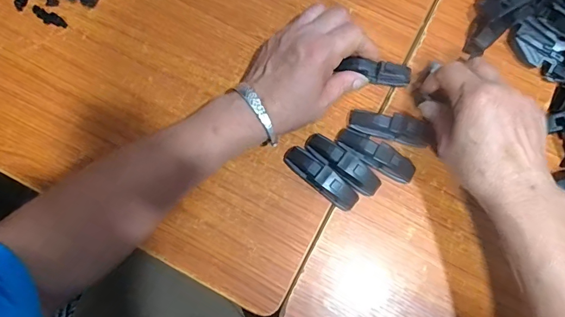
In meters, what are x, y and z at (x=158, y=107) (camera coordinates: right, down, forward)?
(-0.119, -0.049, 0.388)

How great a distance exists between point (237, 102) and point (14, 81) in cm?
22.7

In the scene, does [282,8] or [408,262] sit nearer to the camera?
[408,262]

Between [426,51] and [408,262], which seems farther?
[426,51]

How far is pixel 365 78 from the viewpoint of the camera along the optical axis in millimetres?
381

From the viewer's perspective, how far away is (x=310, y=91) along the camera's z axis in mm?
335

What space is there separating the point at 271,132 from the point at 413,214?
0.152 meters

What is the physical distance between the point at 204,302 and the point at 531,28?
430mm

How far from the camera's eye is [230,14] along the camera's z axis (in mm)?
410

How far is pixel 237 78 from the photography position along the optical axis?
39.4 centimetres

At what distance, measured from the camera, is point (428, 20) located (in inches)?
16.18

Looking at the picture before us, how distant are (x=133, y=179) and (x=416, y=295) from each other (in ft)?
0.849

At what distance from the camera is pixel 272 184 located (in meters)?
0.375

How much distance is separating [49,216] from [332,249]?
226mm

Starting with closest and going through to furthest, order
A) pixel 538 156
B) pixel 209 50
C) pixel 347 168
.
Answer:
pixel 538 156, pixel 347 168, pixel 209 50

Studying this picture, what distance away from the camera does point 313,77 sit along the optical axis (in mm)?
331

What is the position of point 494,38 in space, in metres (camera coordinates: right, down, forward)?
(0.205, -0.116, 0.392)

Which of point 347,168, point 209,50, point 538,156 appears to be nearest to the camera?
point 538,156

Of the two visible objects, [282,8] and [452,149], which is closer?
[452,149]

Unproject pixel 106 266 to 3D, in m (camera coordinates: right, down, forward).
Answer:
(-0.139, 0.085, 0.319)

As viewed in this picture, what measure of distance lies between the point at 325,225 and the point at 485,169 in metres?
0.143

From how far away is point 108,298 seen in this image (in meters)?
0.404

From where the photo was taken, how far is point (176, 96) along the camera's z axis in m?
0.392
